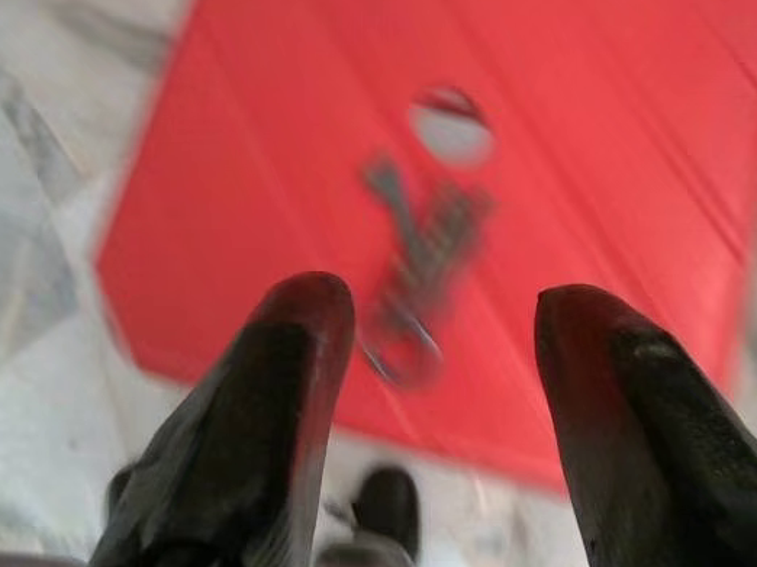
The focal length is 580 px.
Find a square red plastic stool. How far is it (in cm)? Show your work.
Location: (525, 112)
Opposite edges: (151, 122), (753, 226)
Apparent size = √((753 − 151)² + (226 − 122)²) = 611 px
True size ≈ 24.4 cm
Depth = focal length × true size ÷ apparent size = 580 × 24.4 ÷ 611 = 23.2 cm
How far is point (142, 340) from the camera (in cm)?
23.0
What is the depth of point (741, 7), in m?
0.234
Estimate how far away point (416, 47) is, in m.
0.240
